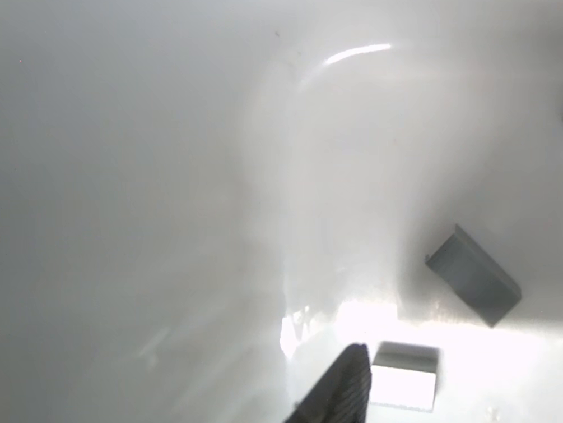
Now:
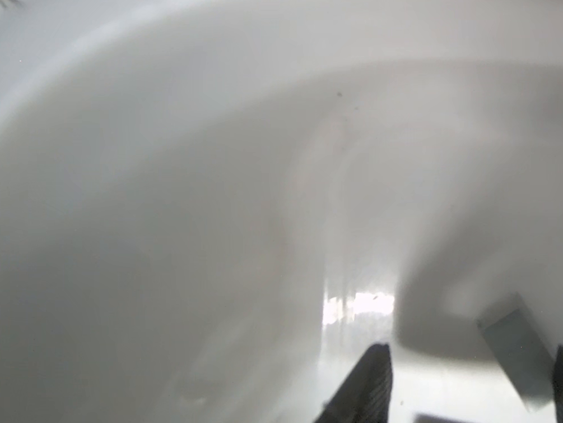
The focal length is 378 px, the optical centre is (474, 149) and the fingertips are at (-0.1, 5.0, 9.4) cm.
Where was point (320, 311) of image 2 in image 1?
[283, 250]
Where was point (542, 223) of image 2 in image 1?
[478, 150]
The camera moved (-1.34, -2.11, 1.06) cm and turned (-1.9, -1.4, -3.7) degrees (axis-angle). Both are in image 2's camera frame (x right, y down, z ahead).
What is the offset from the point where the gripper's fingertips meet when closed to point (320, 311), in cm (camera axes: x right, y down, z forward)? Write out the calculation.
In image 1: (283, 250)
Lens distortion: small
With the camera's turn undone = (283, 250) rotated by (1.9, 1.4, 3.7) degrees = (290, 224)
Shift in y = 224 - 311 = -87 px
Pixels from centre = 224 - 149 = 75 px
Depth = (focal length * move down - pixels from centre * move ahead) / shift = (378 * (-2.11) - 75 * 1.06) / (-87) = (-797.58 - 79.5) / (-87) = -877.08 / (-87) = 10.1 cm
Right of the camera ~ -4.1 cm
Down from the camera ~ 4.0 cm
From the fingertips = (right, down, depth) - fingertips = (-4.1, 4.0, 10.1) - (-0.1, 5.0, 9.4) = (-4.0, -1.0, 0.7) cm
If I closed now, would that point be between the fingertips? maybe
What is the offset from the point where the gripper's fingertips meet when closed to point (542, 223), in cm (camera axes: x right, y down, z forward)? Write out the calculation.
In image 1: (478, 150)
Lens distortion: small
With the camera's turn undone = (478, 150) rotated by (1.9, 1.4, 3.7) degrees = (488, 138)
Shift in y = 138 - 223 = -85 px
Pixels from centre = 138 - 149 = -11 px
Depth = (focal length * move down - pixels from centre * move ahead) / shift = (378 * (-2.11) - (-11) * 1.06) / (-85) = (-797.58 - (-11.66)) / (-85) = -785.92 / (-85) = 9.2 cm
Right of the camera = (x - centre x) * depth / focal length = (542 - 474) * 9.2 / 378 = 1.7 cm
Down from the camera = (y - centre y) * depth / focal length = (223 - 149) * 9.2 / 378 = 1.8 cm
From the fingertips = (right, down, depth) - fingertips = (1.7, 1.8, 9.2) - (-0.1, 5.0, 9.4) = (1.8, -3.2, -0.2) cm
If I closed now, would that point be between the fingertips? no
